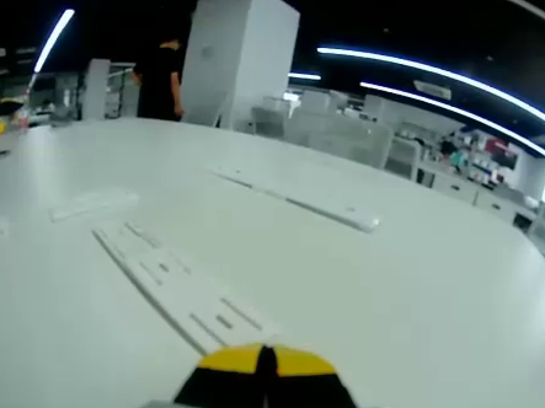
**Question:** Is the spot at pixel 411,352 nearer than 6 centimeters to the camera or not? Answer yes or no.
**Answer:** no

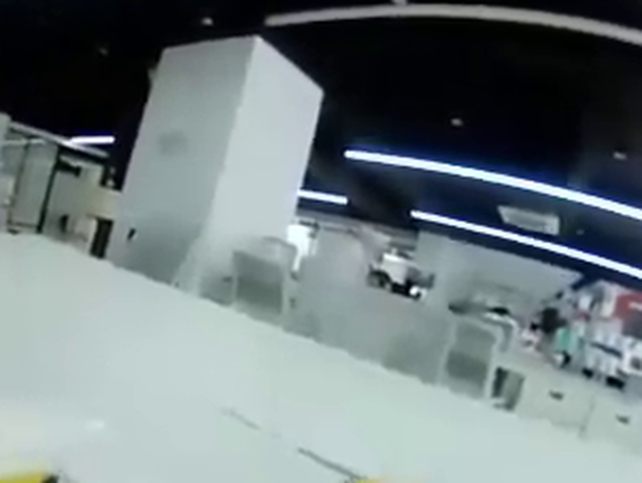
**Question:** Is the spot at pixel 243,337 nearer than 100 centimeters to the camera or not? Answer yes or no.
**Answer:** yes

